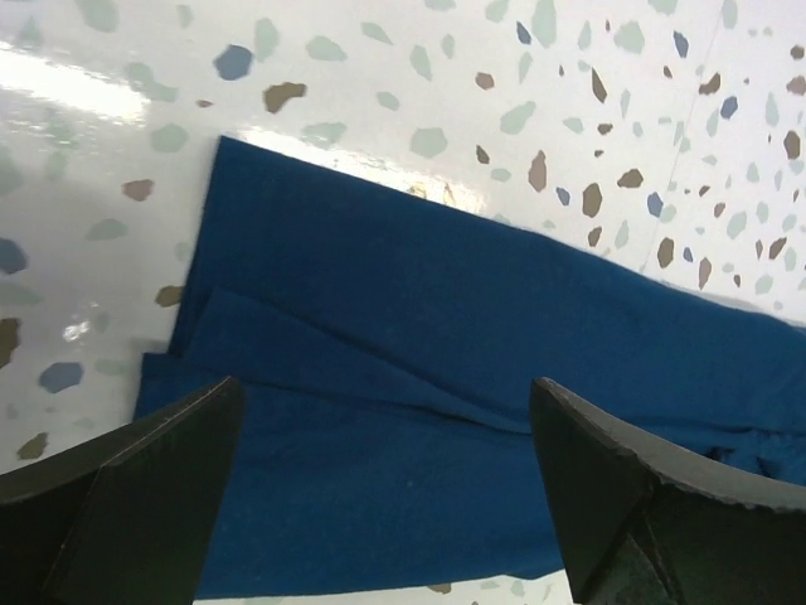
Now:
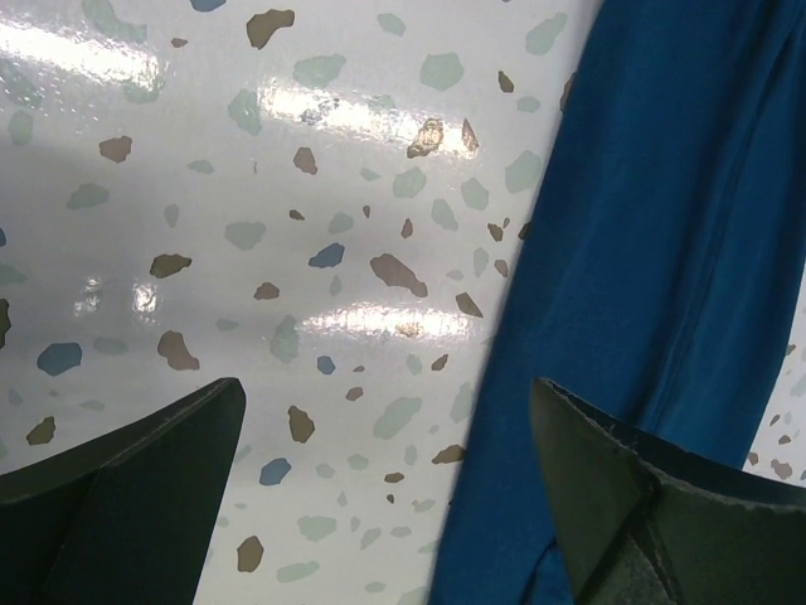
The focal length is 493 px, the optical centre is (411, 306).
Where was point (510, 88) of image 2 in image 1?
[486, 160]
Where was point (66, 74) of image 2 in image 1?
[102, 124]
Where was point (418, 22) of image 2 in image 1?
[411, 100]
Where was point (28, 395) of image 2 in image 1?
[25, 410]
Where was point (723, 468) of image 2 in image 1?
on the gripper
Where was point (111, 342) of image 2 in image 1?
[111, 364]
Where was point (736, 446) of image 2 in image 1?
hidden
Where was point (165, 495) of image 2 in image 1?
on the gripper
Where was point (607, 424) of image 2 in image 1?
on the gripper
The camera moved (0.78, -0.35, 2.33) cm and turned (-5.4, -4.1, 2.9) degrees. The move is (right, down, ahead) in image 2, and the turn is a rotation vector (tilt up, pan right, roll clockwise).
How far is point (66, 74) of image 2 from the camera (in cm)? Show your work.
Match in image 1: (102, 124)
Lens distortion: small
Without the rotation = (102, 124) rotated by (5.4, 4.1, -2.9) degrees = (129, 93)
Parallax in x = 129 - 66 = 63 px
Pixels from centre = 129 - 411 = -282 px
Depth = (focal length * move right - pixels from centre * move ahead) / parallax = (493 * 0.78 - (-282) * 2.33) / 63 = (384.54 - (-657.06)) / 63 = 1041.6 / 63 = 16.5 cm
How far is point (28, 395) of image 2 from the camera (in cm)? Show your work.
Match in image 1: (25, 410)
Lens distortion: small
Without the rotation = (25, 410) rotated by (5.4, 4.1, -2.9) degrees = (89, 375)
Parallax in x = 89 - 28 = 61 px
Pixels from centre = 89 - 411 = -322 px
Depth = (focal length * move right - pixels from centre * move ahead) / parallax = (493 * 0.78 - (-322) * 2.33) / 61 = (384.54 - (-750.26)) / 61 = 1134.8 / 61 = 18.6 cm
